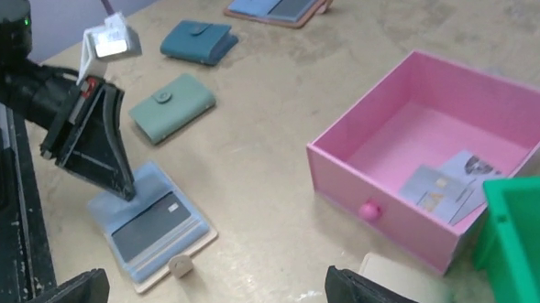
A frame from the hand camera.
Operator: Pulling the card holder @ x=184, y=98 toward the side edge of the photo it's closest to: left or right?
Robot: left
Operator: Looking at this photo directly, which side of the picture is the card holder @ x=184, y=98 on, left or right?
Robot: left
